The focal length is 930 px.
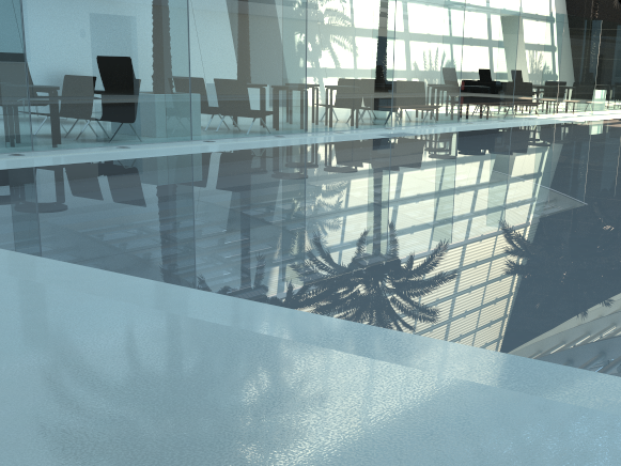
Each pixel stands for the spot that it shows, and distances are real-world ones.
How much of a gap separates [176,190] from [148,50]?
4795 mm

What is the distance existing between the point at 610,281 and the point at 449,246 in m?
1.41

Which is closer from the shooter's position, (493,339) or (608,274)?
(493,339)

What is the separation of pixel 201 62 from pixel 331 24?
3.40 metres

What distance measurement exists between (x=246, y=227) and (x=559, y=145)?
33.8ft

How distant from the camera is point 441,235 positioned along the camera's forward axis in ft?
24.2

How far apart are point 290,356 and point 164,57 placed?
34.6 ft

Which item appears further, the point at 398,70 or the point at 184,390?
the point at 398,70

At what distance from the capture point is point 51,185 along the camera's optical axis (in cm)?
967

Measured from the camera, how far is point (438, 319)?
4.90 m

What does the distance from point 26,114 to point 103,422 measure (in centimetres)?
959

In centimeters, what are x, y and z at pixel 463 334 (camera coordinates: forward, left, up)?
(462, -77, -50)

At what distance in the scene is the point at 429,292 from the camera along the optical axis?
5491mm

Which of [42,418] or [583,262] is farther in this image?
[583,262]

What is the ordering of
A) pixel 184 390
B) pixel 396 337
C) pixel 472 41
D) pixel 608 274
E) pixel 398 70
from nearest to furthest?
pixel 184 390, pixel 396 337, pixel 608 274, pixel 398 70, pixel 472 41

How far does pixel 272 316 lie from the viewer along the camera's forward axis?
485cm

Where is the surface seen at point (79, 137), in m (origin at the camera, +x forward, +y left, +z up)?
(12.92, 3.03, 1.22)

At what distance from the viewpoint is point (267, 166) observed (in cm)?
1194

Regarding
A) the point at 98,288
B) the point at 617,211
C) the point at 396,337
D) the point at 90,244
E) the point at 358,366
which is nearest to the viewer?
the point at 358,366

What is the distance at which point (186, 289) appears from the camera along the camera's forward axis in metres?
5.45

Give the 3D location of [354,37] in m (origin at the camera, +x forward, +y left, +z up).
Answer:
(17.70, -0.83, 3.52)

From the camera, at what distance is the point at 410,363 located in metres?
4.06

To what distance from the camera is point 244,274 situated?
5.88 m
